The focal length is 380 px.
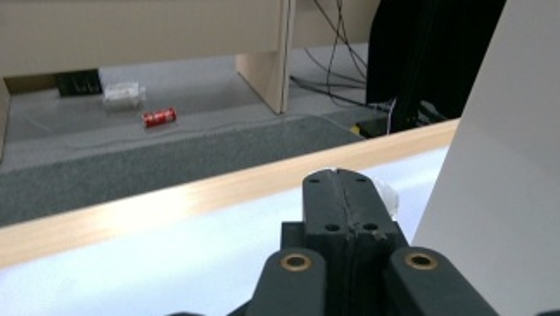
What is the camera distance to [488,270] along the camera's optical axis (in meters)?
0.221

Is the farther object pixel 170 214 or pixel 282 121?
pixel 282 121

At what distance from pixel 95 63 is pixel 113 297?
1311 mm

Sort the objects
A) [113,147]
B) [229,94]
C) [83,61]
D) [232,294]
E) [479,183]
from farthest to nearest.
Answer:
[229,94], [113,147], [83,61], [232,294], [479,183]

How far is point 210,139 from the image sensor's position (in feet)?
5.407

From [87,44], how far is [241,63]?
2.989 ft

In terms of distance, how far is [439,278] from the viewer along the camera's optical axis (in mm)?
64

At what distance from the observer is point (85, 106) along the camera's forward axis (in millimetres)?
1812

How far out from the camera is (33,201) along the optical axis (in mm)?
1297

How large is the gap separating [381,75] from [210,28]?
72.7cm

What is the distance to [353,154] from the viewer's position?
1.632 ft

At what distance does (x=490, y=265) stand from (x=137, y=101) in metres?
1.827

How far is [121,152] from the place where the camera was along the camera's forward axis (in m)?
1.534

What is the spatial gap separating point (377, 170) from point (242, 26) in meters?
1.254

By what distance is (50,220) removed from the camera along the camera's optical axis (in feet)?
1.264

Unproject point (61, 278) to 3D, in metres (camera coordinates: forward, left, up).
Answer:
(0.310, 0.176, -0.098)

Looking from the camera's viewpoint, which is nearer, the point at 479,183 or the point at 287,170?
the point at 479,183

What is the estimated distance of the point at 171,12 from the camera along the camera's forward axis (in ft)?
4.628

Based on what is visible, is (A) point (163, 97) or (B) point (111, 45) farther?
(A) point (163, 97)

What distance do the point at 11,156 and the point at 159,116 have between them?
56.5 centimetres

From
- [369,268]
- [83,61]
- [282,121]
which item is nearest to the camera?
[369,268]

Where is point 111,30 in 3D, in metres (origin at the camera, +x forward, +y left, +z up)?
(1.367, 0.585, 0.446)

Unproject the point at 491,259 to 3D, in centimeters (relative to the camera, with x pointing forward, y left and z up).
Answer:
(21.7, -12.9, -6.2)
